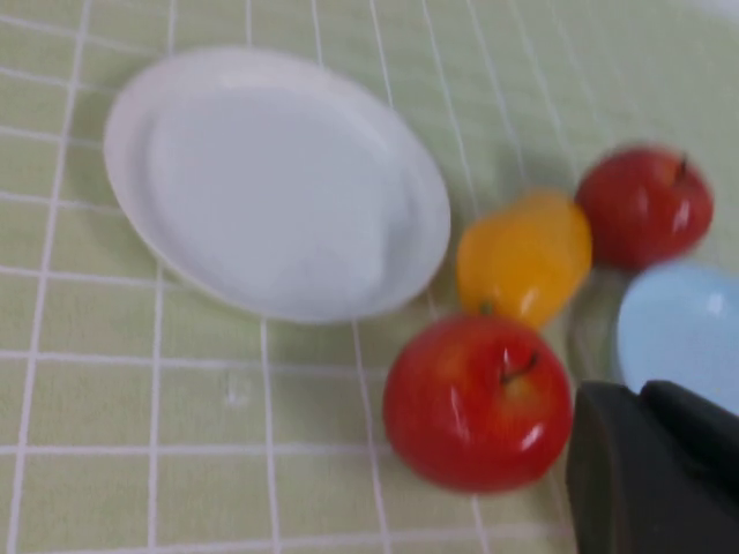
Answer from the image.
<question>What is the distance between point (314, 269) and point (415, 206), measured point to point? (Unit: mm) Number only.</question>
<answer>85</answer>
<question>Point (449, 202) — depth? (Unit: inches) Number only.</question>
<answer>16.9</answer>
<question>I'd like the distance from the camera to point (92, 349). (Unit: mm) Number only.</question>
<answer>296</answer>
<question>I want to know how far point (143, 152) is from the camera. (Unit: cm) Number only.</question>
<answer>35.6</answer>
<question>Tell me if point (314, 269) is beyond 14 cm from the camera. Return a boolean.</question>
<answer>true</answer>
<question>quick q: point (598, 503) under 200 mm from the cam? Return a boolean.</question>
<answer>true</answer>
